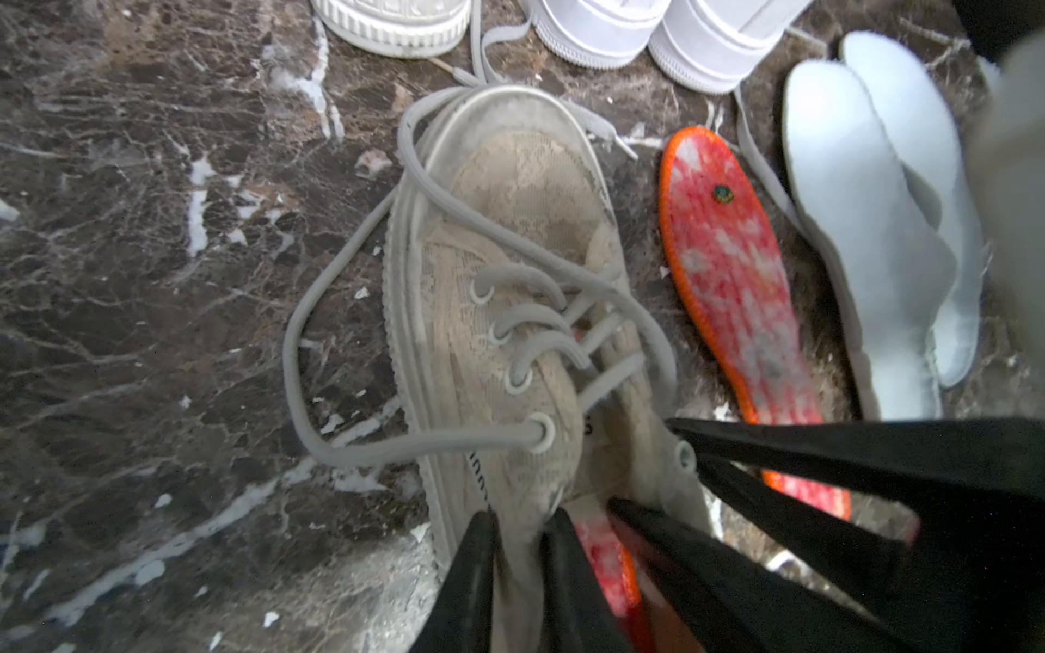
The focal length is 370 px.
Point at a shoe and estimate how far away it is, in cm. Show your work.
Location: (397, 28)
Edges: (330, 29), (466, 29)
Size in pixels = 466 - 330 = 136 px
True size ≈ 6.4 cm
Depth = focal length × true size / size in pixels = 370 × 6.4 / 136 = 17.4 cm
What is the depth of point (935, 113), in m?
0.279
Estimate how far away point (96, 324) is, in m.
0.130
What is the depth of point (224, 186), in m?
0.151
